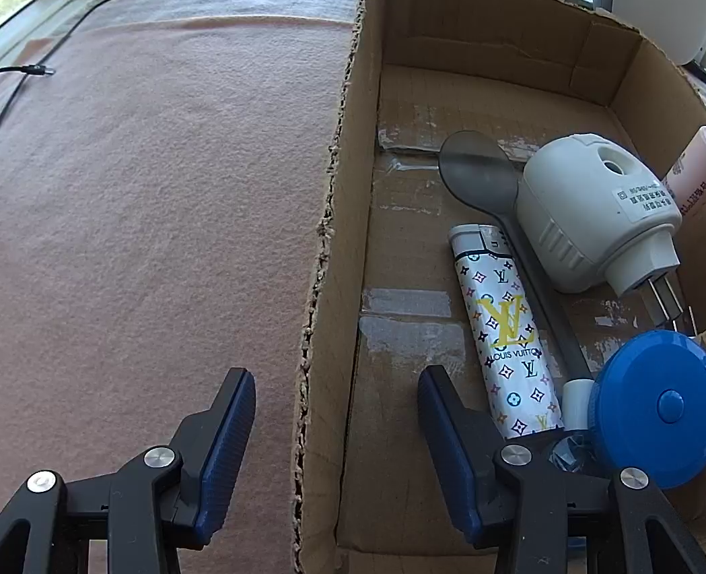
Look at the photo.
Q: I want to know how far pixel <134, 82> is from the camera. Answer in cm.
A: approximately 22.1 cm
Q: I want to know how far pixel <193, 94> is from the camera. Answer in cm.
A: approximately 21.1 cm
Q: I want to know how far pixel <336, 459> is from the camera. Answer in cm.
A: approximately 10.4 cm
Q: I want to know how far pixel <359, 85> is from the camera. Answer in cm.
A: approximately 13.4 cm
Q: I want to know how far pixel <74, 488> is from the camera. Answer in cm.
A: approximately 6.6 cm
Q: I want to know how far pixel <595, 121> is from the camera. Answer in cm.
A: approximately 20.7 cm
